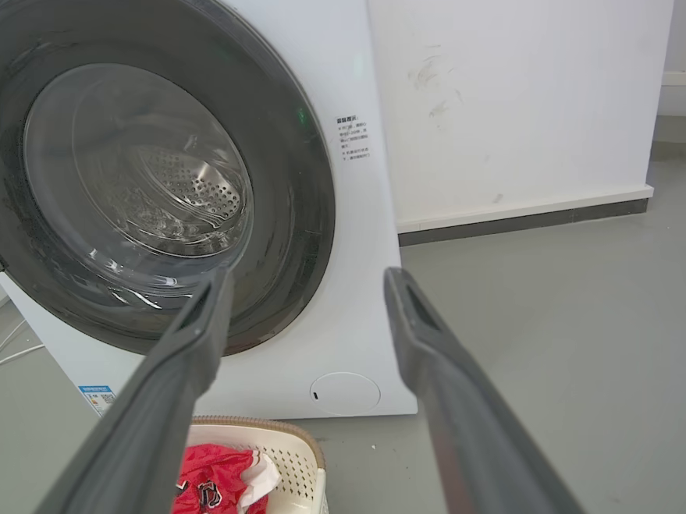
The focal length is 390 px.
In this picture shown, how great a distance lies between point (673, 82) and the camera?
137.1 centimetres

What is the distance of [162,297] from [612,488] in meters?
0.68

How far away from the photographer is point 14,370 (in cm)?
97.6

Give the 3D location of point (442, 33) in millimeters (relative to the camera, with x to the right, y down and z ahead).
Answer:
(219, -502, 888)

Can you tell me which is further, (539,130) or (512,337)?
(539,130)

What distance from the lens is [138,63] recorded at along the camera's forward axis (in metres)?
0.37

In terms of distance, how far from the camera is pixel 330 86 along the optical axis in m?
0.39

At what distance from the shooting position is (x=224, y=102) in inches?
14.74

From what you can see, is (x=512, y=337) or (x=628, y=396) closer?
(x=628, y=396)

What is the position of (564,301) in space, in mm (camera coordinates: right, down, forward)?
(467, 94, 871)

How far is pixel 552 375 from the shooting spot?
72.1 cm

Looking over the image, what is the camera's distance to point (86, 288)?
1.694 feet

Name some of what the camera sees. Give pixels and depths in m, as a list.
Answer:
- white laundry basket (303, 455): 0.529 m
- white washing machine (350, 292): 0.523 m

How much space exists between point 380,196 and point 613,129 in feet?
2.80

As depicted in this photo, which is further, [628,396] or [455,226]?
[455,226]

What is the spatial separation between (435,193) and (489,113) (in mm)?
229

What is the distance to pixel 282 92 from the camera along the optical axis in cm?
35.1

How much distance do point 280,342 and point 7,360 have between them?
39.82 inches
